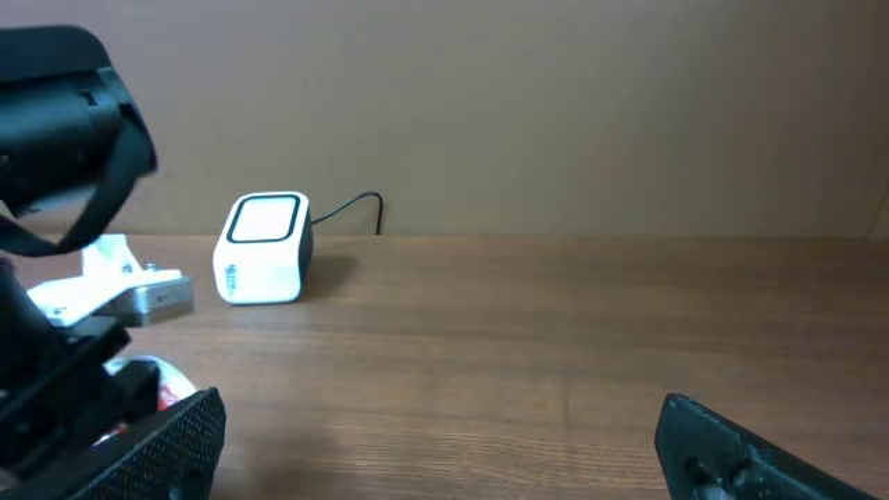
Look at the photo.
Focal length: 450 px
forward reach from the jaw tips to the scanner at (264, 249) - 353 millimeters.
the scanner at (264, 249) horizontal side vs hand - Left.
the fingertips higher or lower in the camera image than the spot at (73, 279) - Lower.
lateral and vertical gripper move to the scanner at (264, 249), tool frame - Left by 186 millimeters and down by 124 millimeters.
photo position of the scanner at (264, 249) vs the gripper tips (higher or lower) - Higher.
